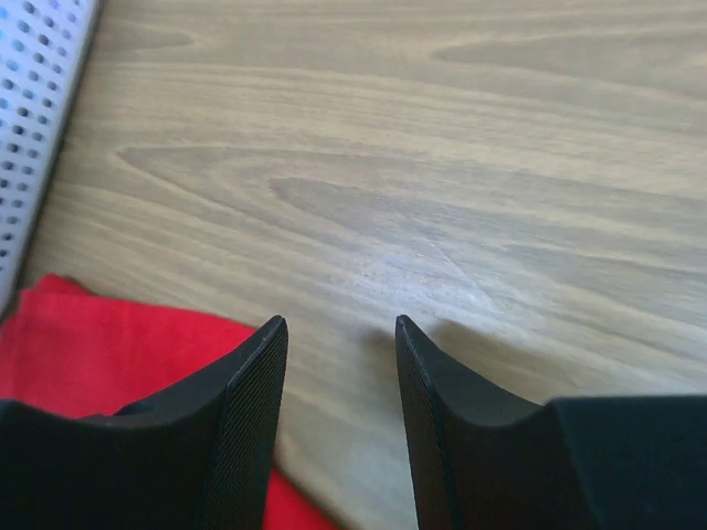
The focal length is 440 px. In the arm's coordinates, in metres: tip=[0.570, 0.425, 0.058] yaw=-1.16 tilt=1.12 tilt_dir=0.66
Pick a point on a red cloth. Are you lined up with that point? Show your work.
Red cloth: pixel (82, 353)
Going straight down, the gripper lands at: (375, 328)
Error right in the picture ≈ -0.168 m
Error up in the picture ≈ -0.010 m
Picture right, in the arm's axes = (cos(yaw), sin(yaw)) = (cos(-1.16), sin(-1.16)) = (0.399, -0.917)
Picture up, in the arm's axes = (-sin(yaw), cos(yaw)) = (0.917, 0.399)
Move = error right × picture right + error up × picture up = -0.168 × (0.399, -0.917) + (-0.010) × (0.917, 0.399) = (-0.076, 0.150) m
Goal = tip + move = (0.570, 0.425) + (-0.076, 0.150) = (0.494, 0.575) m
Distance to move = √((-0.076)² + 0.150²) = 0.168 m
Lined up (within 0.02 m)? 0.168 ≥ 0.02, so no
